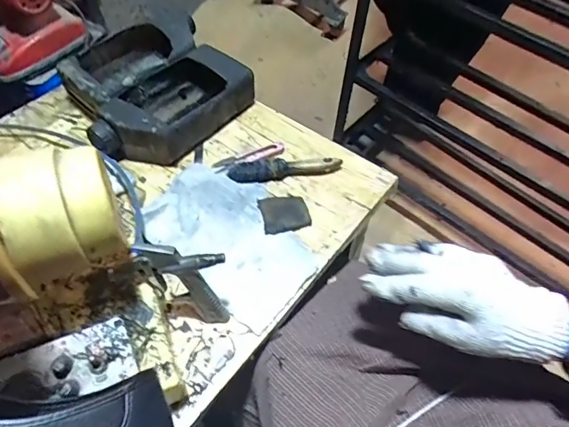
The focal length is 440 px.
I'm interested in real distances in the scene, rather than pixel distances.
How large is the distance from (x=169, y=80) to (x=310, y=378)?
49.1 centimetres

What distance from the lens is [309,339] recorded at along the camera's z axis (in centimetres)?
47.4

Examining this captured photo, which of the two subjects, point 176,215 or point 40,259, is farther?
point 176,215

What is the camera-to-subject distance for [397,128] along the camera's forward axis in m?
1.36

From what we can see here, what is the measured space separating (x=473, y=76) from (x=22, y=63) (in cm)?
102.7

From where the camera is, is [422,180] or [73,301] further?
[422,180]

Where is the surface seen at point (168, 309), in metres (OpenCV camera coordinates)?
(-0.126, 0.105, 0.482)

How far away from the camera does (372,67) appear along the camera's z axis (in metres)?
1.11

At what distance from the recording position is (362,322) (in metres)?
0.51

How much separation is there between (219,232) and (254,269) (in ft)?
0.20

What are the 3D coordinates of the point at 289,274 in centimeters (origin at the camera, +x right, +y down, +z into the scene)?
(0.6, 7.1, 51.4)

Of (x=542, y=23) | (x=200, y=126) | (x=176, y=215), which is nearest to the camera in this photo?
(x=176, y=215)

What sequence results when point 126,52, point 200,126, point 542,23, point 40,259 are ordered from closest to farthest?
point 40,259, point 200,126, point 126,52, point 542,23

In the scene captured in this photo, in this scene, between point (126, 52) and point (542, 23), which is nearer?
point (126, 52)

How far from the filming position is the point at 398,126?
1346mm

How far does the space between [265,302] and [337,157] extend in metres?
0.25

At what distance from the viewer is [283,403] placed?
432mm

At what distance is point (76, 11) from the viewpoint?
1026mm

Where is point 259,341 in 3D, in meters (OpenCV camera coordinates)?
(-0.027, 0.135, 0.464)

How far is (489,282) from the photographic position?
38.1 cm

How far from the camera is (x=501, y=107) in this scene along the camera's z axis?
3.601 ft

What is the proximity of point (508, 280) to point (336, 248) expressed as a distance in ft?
0.66

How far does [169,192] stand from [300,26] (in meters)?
1.69
